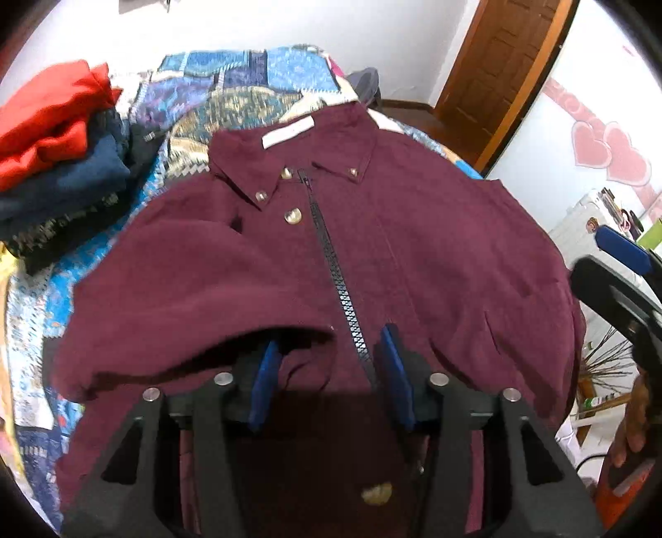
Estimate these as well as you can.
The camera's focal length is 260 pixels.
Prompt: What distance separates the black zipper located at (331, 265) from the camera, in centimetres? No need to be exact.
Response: 16 cm, roughly.

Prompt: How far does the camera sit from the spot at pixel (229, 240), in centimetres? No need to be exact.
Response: Roughly 14 cm from the viewpoint.

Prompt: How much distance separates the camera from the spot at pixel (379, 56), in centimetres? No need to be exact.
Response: Estimated at 129 cm.

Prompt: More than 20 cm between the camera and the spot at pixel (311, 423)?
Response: no

